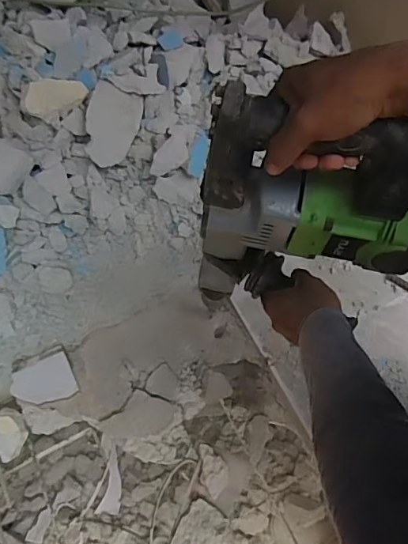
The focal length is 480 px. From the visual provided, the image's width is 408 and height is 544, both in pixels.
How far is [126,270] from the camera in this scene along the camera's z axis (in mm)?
971

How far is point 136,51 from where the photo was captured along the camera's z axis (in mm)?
1053

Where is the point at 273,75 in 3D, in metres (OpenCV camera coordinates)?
(0.161, -0.453, 1.080)

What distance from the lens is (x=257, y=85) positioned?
3.517 ft

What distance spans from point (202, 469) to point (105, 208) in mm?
516

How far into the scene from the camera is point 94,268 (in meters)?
0.961

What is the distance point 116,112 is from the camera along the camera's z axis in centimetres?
97.4

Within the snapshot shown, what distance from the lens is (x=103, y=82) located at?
0.976 metres

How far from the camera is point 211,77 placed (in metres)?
1.079

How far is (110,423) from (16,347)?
0.223 metres

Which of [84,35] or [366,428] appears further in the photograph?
[84,35]

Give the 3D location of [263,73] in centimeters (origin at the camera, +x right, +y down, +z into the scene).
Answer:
(13.7, -45.5, 107.7)

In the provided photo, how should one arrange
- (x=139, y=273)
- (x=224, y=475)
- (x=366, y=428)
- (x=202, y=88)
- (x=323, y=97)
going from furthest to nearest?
(x=202, y=88)
(x=139, y=273)
(x=224, y=475)
(x=366, y=428)
(x=323, y=97)

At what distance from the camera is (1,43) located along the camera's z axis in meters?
1.016

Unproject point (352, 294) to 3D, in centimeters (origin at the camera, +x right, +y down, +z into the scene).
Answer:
(28.7, 4.3, 92.7)

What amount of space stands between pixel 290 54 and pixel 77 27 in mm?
473

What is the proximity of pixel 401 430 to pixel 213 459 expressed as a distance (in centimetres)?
51.0

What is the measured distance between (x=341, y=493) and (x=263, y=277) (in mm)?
288

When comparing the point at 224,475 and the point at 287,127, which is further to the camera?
the point at 224,475

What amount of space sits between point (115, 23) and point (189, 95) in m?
0.265

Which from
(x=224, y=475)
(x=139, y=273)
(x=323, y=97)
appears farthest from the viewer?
(x=139, y=273)

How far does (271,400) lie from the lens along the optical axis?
34.66 inches
